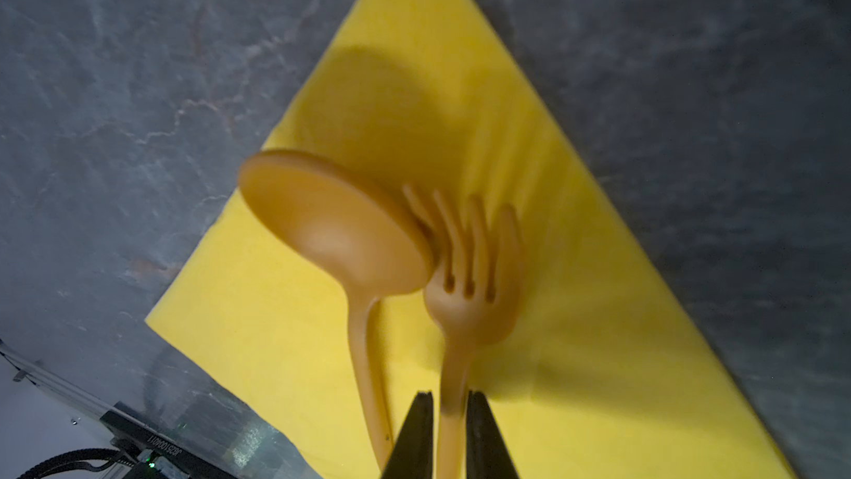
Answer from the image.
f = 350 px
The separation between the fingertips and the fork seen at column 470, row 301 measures 3.6cm.
